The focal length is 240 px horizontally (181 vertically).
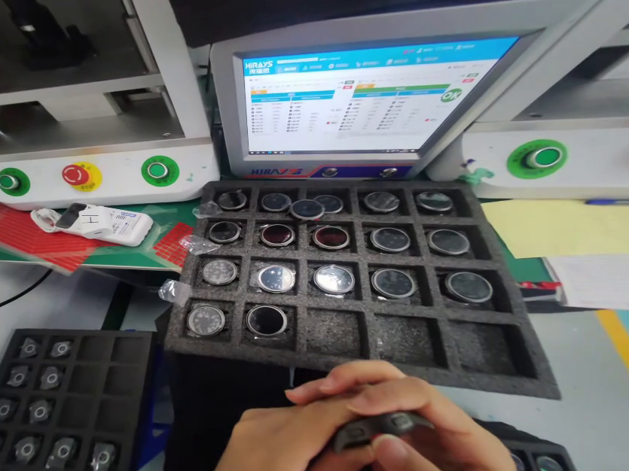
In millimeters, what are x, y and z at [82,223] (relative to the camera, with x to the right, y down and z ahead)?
(-318, -28, 257)

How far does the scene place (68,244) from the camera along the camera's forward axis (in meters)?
0.282

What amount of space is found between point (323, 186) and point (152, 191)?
0.842 feet

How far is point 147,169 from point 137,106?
0.158 meters

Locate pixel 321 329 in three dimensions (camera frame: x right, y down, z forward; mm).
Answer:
(8, 139, 278)

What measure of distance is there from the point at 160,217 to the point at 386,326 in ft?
1.192

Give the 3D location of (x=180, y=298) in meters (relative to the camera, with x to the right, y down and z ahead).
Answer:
(-0.150, 0.097, 0.243)

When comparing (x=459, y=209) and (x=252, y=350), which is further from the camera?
(x=459, y=209)

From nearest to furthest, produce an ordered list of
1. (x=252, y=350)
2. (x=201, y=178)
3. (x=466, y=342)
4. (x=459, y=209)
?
(x=252, y=350)
(x=466, y=342)
(x=201, y=178)
(x=459, y=209)

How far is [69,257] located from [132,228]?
12.6 cm

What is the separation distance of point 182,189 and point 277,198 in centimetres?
14.6

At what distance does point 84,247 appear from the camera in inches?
11.32

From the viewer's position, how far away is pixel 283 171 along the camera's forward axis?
0.386 meters

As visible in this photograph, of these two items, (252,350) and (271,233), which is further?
(271,233)

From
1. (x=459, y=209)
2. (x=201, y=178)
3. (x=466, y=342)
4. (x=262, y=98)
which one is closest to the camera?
(x=262, y=98)

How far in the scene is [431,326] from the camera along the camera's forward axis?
0.984ft

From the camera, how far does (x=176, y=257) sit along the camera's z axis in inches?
12.10

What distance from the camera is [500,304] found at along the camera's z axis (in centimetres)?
33.3

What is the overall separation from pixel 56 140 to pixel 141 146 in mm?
179

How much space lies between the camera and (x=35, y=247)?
26.7 cm

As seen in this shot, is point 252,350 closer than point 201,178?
Yes

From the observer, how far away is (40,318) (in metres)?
0.405

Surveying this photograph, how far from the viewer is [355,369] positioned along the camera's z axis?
151mm
